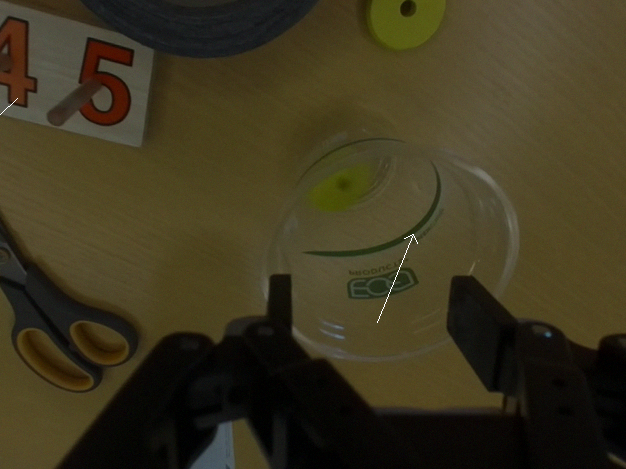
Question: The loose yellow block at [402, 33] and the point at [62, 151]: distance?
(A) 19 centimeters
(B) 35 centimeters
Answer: (A)

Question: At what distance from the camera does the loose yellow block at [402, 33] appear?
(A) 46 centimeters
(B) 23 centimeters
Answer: (B)

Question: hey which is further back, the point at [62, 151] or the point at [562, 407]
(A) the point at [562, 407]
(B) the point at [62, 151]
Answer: (B)

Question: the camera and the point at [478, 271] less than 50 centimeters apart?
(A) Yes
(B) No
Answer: (A)

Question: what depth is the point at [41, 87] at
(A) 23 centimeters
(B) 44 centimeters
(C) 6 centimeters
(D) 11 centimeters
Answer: (A)

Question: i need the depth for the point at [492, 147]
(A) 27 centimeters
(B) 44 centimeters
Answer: (A)

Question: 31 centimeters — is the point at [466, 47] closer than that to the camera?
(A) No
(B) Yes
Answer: (B)

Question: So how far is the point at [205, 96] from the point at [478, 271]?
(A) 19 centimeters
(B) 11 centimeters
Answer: (A)

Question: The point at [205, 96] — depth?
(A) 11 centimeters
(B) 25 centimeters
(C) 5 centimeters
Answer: (B)

